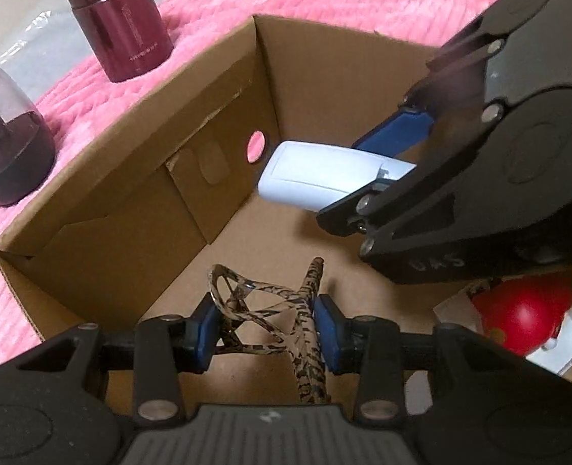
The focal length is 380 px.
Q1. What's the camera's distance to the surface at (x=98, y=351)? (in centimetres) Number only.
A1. 8.4

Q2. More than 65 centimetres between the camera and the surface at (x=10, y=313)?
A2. No

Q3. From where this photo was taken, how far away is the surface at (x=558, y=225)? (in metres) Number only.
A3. 0.063

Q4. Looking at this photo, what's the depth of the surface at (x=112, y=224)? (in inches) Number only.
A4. 7.6

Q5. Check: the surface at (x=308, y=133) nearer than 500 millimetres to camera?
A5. Yes

